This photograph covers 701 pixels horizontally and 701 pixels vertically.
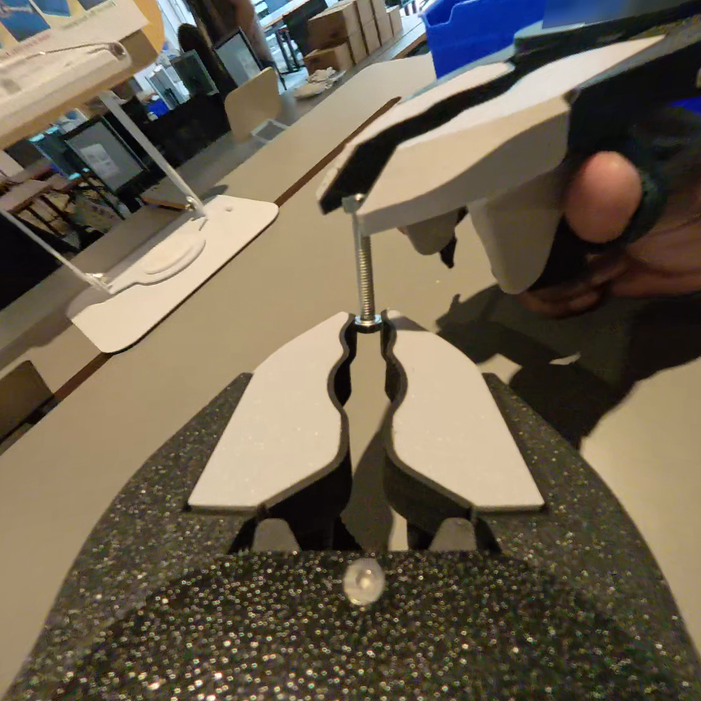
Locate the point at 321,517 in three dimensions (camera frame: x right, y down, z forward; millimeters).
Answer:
(-6, 36, 76)

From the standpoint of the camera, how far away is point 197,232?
40.8cm

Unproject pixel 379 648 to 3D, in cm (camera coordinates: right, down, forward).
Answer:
(0.4, 3.8, 4.4)

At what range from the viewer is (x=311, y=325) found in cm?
25.7

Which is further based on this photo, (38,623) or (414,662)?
(38,623)

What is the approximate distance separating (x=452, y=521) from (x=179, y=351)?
0.919ft

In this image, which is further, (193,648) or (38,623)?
(38,623)

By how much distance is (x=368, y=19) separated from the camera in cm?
221.2

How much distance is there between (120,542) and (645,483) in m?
0.173

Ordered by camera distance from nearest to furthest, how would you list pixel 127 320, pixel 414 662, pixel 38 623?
pixel 414 662 → pixel 38 623 → pixel 127 320

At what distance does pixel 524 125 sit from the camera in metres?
0.080

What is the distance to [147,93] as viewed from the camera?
4117mm

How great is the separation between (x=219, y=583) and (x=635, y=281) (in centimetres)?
19.6

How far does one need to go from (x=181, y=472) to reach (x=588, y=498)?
7.9 cm

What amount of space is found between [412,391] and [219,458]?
4.8cm

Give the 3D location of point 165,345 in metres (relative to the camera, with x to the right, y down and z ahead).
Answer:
(-0.156, -0.004, 0.303)

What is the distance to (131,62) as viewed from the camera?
1.113 ft

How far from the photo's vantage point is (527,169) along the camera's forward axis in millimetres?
86

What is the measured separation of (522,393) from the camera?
0.172 meters

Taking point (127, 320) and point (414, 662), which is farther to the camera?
point (127, 320)

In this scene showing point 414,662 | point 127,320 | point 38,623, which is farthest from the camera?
point 127,320

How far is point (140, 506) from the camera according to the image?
0.214ft

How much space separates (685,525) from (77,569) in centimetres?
18.0
